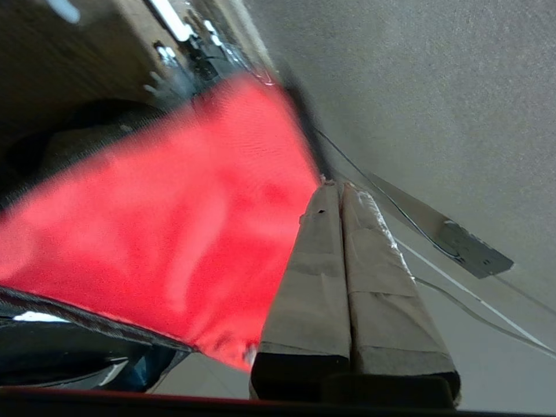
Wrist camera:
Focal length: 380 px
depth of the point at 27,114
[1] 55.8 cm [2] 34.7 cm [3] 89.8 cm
2
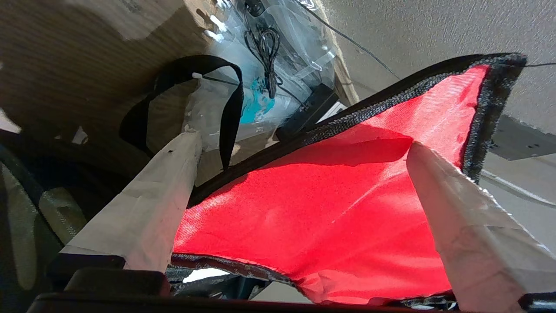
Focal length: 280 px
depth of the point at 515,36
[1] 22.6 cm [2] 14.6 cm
1
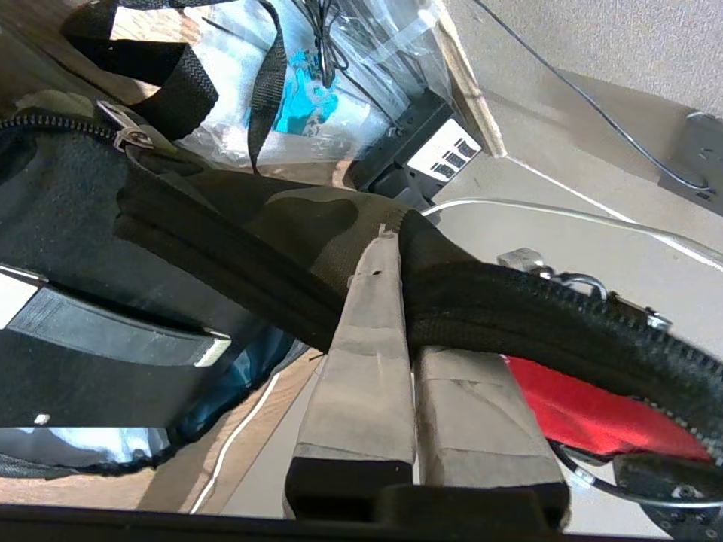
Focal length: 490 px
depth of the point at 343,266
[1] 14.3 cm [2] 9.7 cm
1
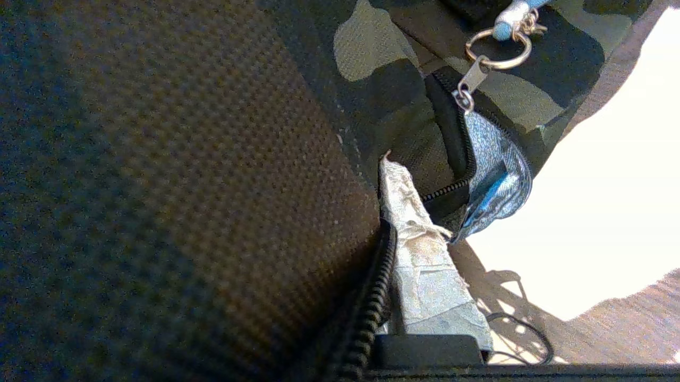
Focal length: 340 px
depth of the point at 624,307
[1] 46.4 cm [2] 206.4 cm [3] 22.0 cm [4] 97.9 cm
1
